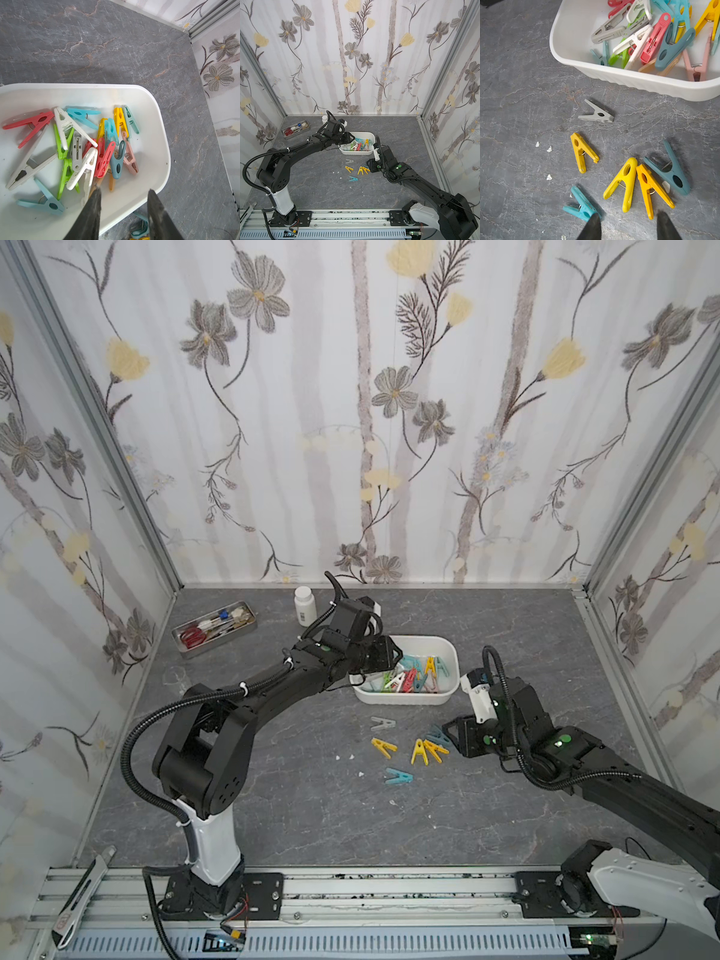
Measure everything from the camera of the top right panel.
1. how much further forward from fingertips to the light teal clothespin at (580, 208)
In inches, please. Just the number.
3.6
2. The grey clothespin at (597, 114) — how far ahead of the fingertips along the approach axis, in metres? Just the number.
0.161
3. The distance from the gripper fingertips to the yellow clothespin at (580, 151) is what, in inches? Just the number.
6.4
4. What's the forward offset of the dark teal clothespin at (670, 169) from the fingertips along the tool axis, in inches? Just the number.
3.7
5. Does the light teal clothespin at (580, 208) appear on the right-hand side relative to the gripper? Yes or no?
no
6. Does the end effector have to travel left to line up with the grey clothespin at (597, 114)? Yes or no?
yes
